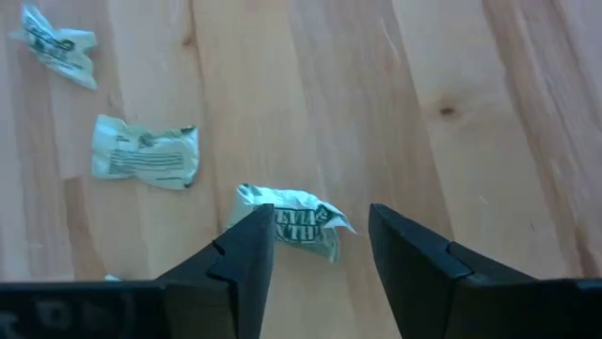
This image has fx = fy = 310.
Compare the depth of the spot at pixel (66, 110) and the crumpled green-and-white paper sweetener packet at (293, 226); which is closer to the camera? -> That would be the crumpled green-and-white paper sweetener packet at (293, 226).
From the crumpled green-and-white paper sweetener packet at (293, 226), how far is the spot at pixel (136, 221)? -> It comes to 7.9 cm.
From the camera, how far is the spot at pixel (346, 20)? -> It's 12.8 cm away.
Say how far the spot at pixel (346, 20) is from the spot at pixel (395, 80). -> About 3.3 cm apart.
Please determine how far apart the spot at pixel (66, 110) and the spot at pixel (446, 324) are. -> It comes to 19.2 cm.
